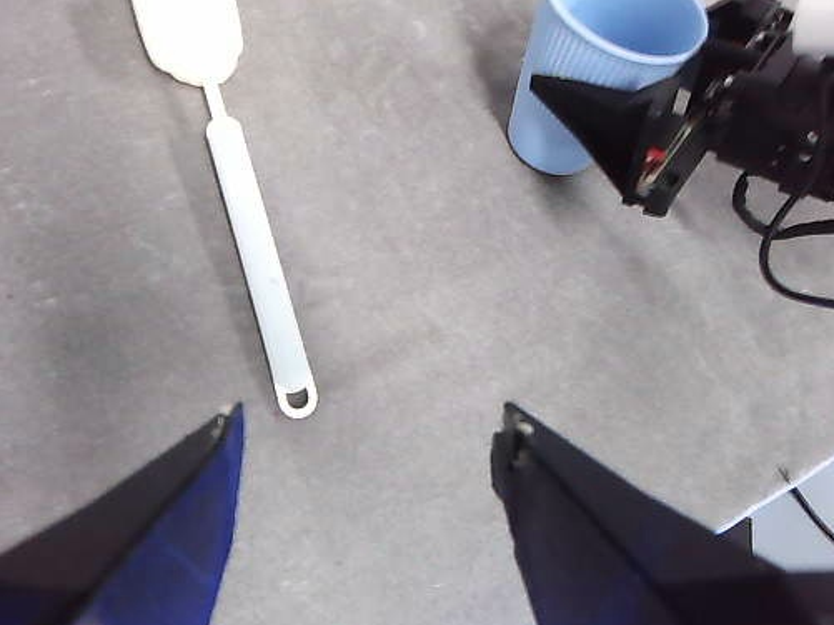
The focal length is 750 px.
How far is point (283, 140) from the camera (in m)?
0.440
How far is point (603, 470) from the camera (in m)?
0.104
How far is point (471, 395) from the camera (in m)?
0.398
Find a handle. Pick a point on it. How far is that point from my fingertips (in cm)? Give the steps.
Where the fingertips would meet: at (378, 459), depth ≈ 12.3 cm
Handle: at (283, 344), depth ≈ 37.2 cm
Ahead = object depth - fingertip depth = 37.2 - 12.3 = 24.9 cm
Right of the fingertips ≈ -4.4 cm
Down from the fingertips ≈ 0.3 cm
Straight-line distance = √(ahead² + right² + down²) = √(24.9² + (-4.4)² + 0.3²) = 25.3 cm
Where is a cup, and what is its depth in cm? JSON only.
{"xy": [620, 22], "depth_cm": 43.2}
